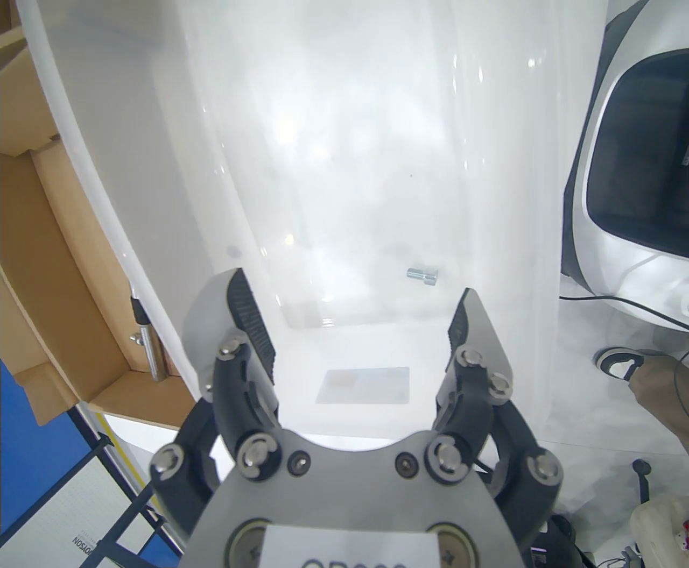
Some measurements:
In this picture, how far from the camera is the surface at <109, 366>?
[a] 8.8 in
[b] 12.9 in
[b]
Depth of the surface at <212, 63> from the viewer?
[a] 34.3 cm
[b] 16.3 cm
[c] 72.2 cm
[b]
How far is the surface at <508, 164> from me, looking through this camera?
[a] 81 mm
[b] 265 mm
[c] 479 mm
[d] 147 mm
[d]
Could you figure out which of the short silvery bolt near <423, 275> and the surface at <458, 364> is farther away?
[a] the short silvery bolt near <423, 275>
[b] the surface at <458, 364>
[a]
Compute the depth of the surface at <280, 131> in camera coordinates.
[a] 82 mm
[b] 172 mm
[b]
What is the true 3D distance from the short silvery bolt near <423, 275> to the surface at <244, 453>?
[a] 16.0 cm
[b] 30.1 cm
[a]
